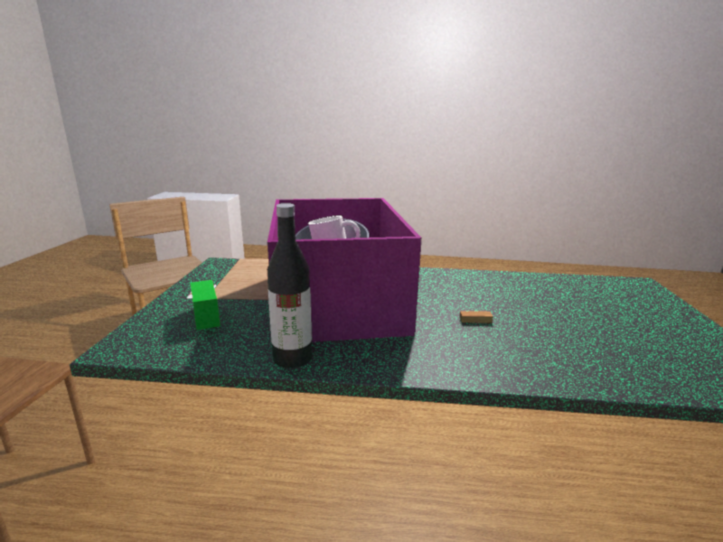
<question>Depth of the block near (205, 304) from the viewer? (in millimeters) Roughly is fine.</question>
<answer>929</answer>
<question>how far between the bottle near (289, 295) and pixel (140, 229)
(in millimeters) Roughly is fine.</question>
<answer>2229</answer>
<question>How far away from the viewer does the bottle near (289, 295) sit? (in millimeters) Roughly is fine.</question>
<answer>757</answer>
<question>Can you measure pixel (369, 294) to the block near (205, 304)? (in millimeters) Roughly is fine.</question>
<answer>356</answer>
